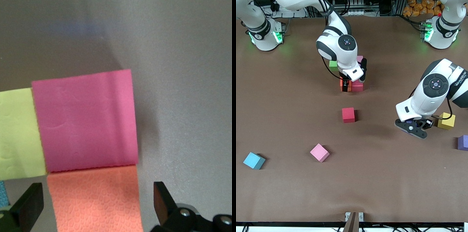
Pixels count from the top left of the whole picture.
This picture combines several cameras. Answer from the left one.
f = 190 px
Q: how much do we translate the arm in the plane normal to the approach direction to target the deep pink block at column 85, row 121
A: 0.2 inches left / 2.4 inches up
Q: Check the distance from my fingertips to the orange block at column 95, row 198.
A: around 1.6 inches
